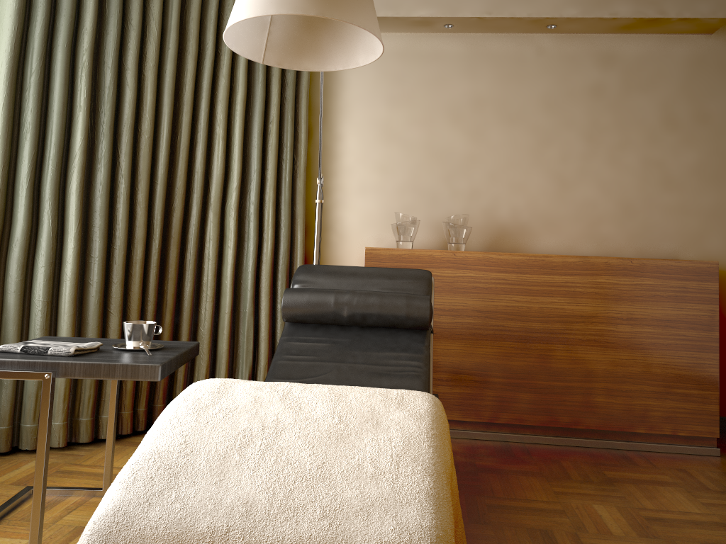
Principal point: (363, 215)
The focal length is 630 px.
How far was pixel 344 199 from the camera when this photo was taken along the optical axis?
3589 mm

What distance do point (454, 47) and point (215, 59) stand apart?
135 cm

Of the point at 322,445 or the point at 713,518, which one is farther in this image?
the point at 713,518

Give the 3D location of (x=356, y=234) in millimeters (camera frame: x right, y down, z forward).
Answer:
(-38, 109, 3564)

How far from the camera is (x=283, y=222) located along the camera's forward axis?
3294mm

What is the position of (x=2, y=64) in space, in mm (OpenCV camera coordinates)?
(-1435, -601, 2492)

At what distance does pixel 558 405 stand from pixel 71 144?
2484 millimetres

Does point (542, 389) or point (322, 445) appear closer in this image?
point (322, 445)

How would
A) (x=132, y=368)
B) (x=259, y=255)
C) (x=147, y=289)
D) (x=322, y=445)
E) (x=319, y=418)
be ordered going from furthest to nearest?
(x=259, y=255)
(x=147, y=289)
(x=132, y=368)
(x=319, y=418)
(x=322, y=445)

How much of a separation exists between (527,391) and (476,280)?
57cm

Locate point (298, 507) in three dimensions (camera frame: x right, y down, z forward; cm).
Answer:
(-11, 49, 106)

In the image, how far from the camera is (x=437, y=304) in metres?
3.05

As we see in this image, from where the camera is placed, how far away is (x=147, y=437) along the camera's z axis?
49.1 inches

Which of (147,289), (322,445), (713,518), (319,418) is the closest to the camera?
(322,445)

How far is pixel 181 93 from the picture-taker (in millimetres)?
3016

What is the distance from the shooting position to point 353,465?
3.78 ft

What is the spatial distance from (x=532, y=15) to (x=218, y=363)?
2.43 metres

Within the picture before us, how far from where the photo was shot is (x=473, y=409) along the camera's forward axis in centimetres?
299

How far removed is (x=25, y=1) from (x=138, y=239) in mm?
1080

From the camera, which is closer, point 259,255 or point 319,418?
point 319,418

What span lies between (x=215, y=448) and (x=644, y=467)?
2170mm

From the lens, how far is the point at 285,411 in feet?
4.31

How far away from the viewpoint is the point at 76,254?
8.54ft
